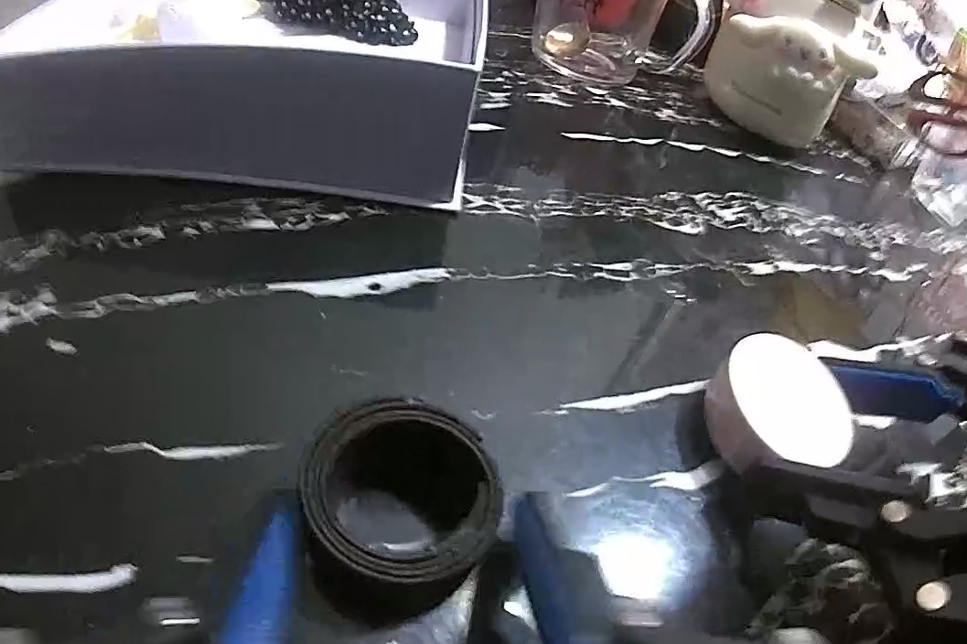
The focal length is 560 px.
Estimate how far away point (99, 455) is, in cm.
13.4
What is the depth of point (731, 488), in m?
0.146
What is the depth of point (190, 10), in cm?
25.5
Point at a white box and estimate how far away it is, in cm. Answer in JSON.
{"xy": [69, 93], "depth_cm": 17.8}
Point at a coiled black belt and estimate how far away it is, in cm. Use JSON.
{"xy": [400, 486], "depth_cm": 13.6}
